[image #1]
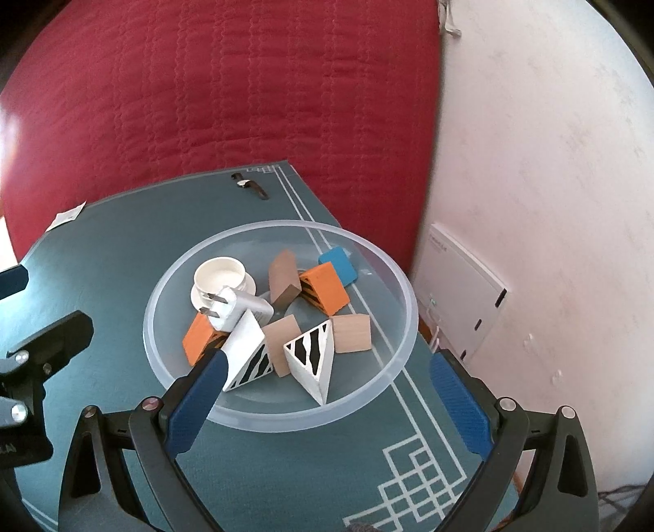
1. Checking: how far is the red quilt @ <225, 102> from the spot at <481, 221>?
79.4 cm
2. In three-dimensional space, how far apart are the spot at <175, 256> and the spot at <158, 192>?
33.4 cm
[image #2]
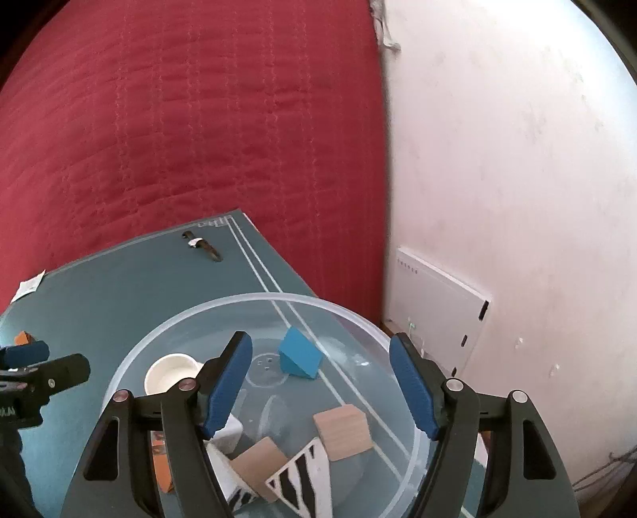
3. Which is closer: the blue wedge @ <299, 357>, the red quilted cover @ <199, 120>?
The blue wedge
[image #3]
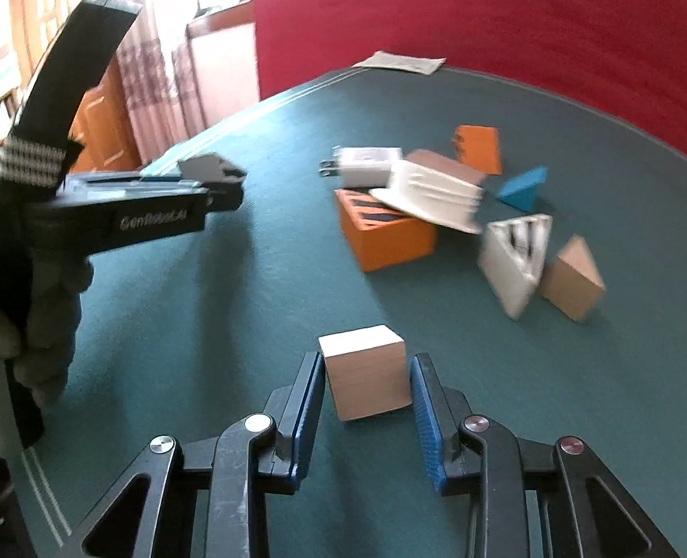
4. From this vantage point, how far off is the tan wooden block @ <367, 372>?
11.4 cm
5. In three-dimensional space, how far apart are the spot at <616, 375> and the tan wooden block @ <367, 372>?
12.8 cm
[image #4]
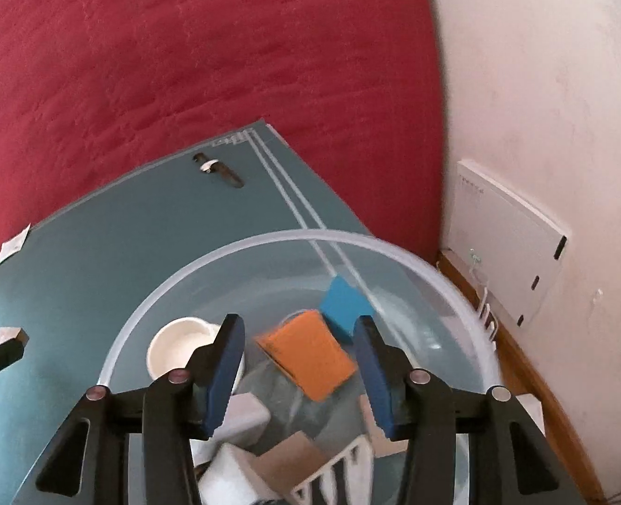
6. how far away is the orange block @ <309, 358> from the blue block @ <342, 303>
4.3 cm
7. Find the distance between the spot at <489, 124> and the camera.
56.0 cm
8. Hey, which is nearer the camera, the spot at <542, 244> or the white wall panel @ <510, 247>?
The spot at <542, 244>
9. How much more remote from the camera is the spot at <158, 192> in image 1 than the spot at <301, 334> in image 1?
29.2 cm
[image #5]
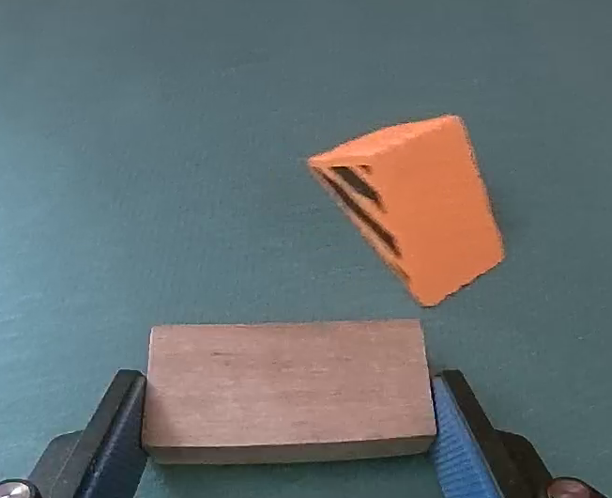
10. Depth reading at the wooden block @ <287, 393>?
11.4 cm
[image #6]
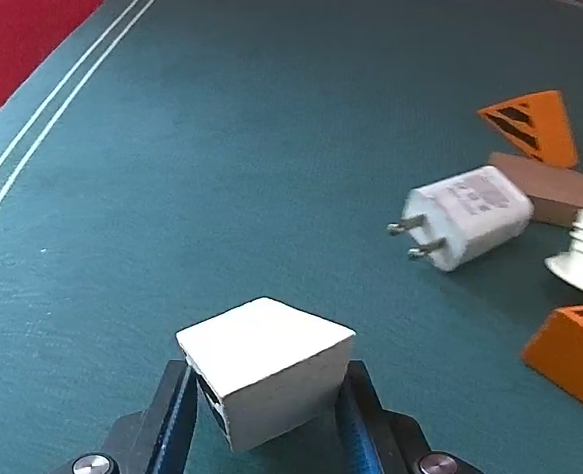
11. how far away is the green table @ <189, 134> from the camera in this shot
23.1 cm
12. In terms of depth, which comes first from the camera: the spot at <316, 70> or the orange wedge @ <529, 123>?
The orange wedge @ <529, 123>
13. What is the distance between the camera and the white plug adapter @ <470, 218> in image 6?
16.7 cm
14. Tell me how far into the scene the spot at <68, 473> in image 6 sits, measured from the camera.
7.2 cm
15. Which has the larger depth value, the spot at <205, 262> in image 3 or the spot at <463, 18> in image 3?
The spot at <463, 18> in image 3
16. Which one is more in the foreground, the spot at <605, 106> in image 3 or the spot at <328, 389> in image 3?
The spot at <328, 389> in image 3
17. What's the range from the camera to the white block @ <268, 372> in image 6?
8.9 cm
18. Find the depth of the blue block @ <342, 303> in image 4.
16.3 cm
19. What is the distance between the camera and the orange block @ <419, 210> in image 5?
14.1 cm
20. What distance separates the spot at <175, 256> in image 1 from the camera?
28.2 cm
